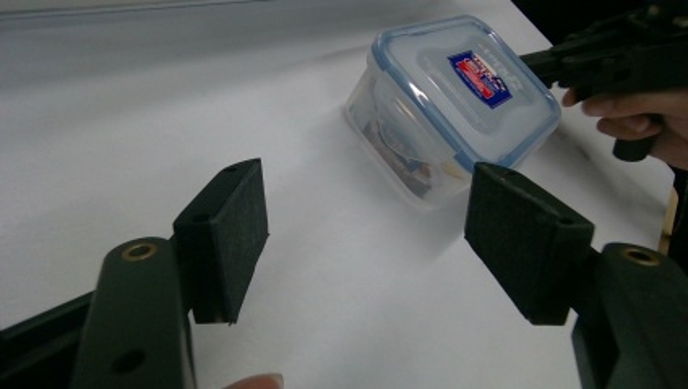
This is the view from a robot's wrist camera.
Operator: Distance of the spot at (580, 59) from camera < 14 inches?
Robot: Yes
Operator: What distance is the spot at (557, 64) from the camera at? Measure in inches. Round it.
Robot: About 10 inches
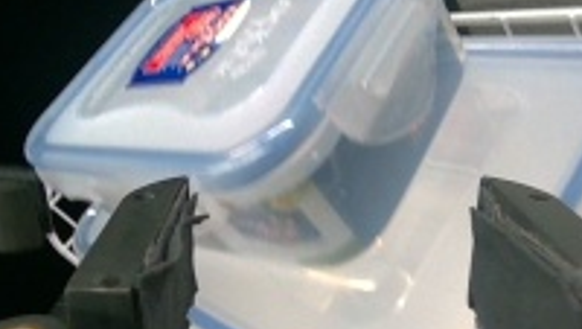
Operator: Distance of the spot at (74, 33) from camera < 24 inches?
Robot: No
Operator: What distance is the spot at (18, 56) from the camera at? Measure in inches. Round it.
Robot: About 43 inches
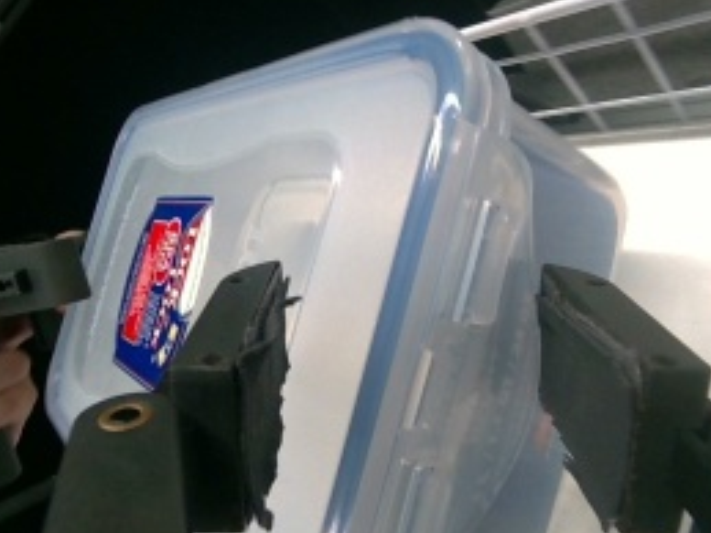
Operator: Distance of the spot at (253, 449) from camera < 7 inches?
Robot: Yes
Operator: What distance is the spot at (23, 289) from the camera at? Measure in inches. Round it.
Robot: About 8 inches
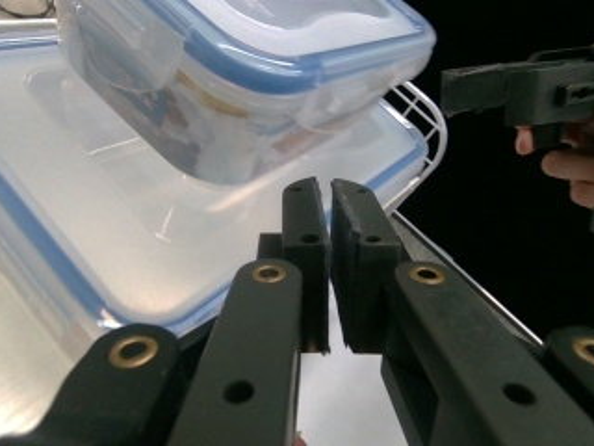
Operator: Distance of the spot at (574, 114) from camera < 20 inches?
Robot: Yes
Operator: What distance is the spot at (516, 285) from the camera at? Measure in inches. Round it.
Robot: About 29 inches
